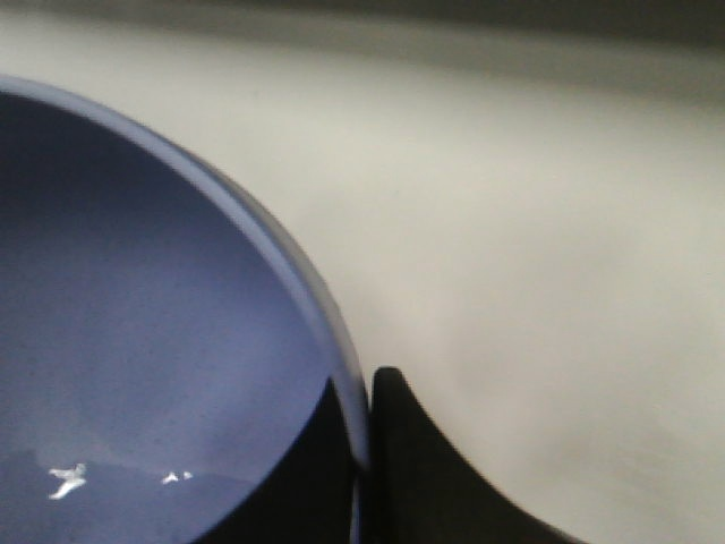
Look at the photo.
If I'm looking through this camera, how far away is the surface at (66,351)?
15 centimeters

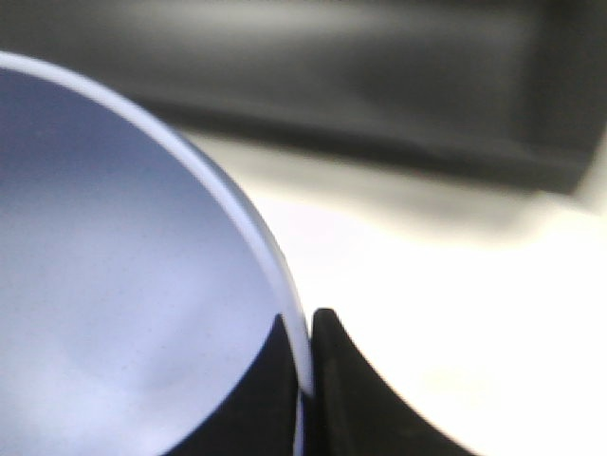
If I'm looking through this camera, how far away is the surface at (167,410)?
15 centimeters

